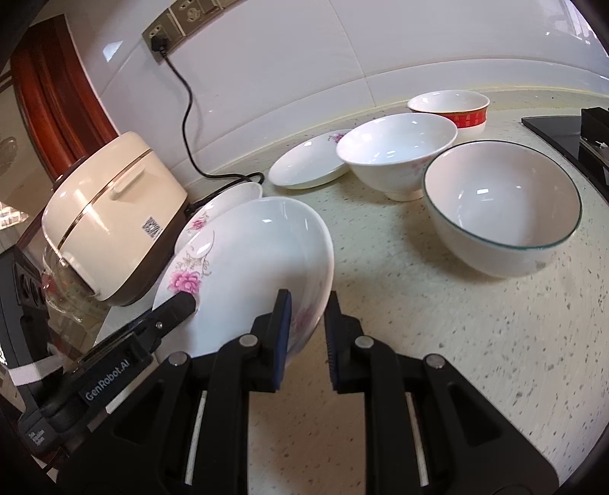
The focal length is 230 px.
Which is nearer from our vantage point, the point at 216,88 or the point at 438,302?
the point at 438,302

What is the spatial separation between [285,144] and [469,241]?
0.389 meters

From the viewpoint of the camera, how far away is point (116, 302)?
272 mm

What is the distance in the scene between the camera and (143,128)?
15.80 inches

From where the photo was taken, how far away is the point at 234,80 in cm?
33.1

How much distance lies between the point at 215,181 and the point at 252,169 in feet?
0.303

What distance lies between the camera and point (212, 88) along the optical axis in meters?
0.341

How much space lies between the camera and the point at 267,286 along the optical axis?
16.8 cm

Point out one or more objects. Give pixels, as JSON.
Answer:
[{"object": "green-rimmed bowl", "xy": [502, 202]}, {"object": "plain white bowl", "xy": [396, 152]}, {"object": "red-banded bowl", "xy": [449, 106]}]

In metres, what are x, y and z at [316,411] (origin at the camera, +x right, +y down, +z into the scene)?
(0.006, 0.105, 0.115)

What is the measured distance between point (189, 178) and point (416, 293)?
1.712 feet

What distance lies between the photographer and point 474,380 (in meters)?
0.084

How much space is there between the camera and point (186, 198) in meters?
0.398

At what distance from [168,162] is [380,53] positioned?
0.493 metres

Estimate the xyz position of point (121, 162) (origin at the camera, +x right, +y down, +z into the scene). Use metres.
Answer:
(-0.285, -0.117, 0.263)

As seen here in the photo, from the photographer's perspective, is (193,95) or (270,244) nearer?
(270,244)

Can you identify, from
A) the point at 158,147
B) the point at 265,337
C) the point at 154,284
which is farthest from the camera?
the point at 158,147

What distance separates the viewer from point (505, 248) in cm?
6.8
